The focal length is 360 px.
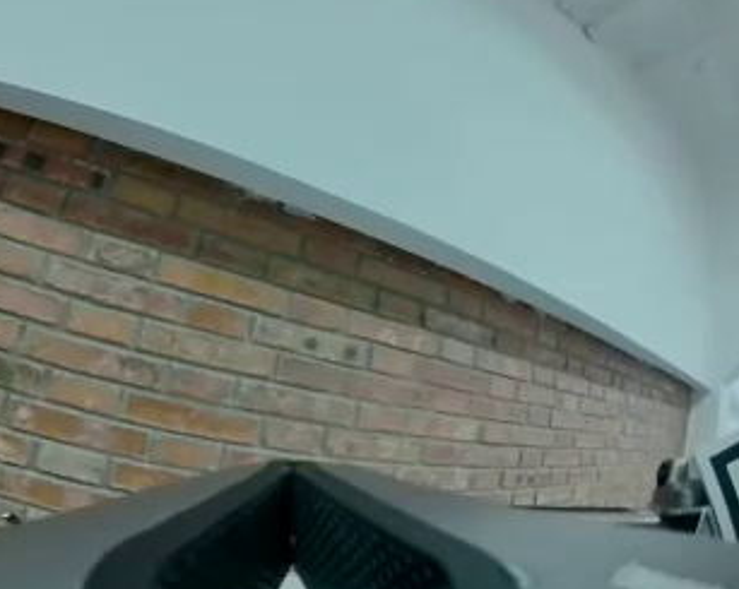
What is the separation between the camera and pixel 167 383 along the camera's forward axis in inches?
19.83

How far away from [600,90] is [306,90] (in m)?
1.375

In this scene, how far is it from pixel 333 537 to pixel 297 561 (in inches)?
1.05

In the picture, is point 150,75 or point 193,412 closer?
point 150,75

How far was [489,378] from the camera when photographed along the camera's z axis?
2.914 feet

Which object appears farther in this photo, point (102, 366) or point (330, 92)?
point (330, 92)

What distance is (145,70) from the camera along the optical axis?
0.404 meters

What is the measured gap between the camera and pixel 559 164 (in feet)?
3.131

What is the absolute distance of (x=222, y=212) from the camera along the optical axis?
0.584m

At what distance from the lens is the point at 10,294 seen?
382 millimetres

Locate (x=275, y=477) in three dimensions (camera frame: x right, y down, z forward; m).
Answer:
(-0.025, 0.052, 0.094)

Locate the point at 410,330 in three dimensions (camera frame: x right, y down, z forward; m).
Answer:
(0.086, 0.076, 0.771)

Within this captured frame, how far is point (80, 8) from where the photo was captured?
0.350 metres

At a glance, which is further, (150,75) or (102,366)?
(102,366)

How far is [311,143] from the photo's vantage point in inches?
21.17

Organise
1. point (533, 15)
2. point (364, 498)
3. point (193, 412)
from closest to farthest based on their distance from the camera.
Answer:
point (364, 498), point (193, 412), point (533, 15)

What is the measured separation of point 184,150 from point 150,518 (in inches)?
21.00

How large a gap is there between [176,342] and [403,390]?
0.453 metres

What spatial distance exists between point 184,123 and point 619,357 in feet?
5.195

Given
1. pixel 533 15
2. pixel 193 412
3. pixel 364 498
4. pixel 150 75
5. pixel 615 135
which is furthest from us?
pixel 615 135

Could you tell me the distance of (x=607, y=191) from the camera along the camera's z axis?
1125 mm

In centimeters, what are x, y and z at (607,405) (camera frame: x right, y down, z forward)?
(88.1, 39.6, 123.9)

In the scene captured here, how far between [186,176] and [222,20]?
274mm
